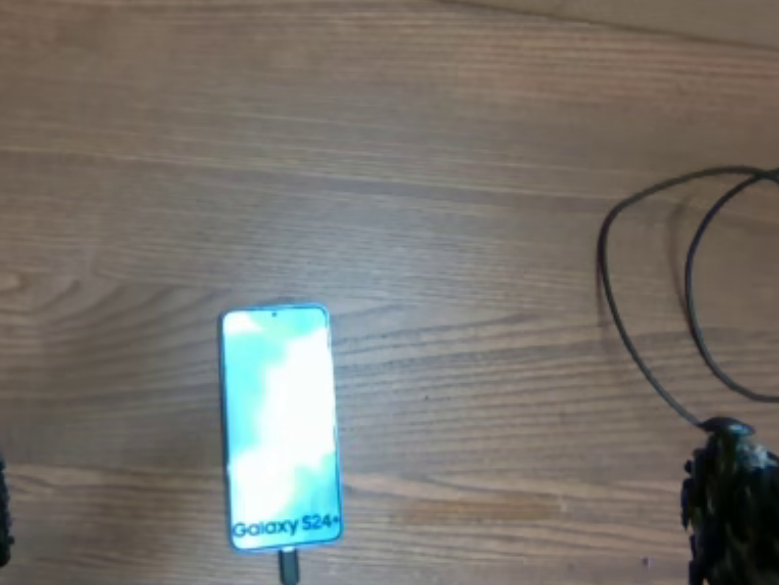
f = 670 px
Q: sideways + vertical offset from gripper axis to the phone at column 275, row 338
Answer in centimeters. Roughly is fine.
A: Shift 4cm to the left and 19cm down.
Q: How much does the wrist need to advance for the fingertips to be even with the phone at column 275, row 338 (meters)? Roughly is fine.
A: Something like 0.32m.
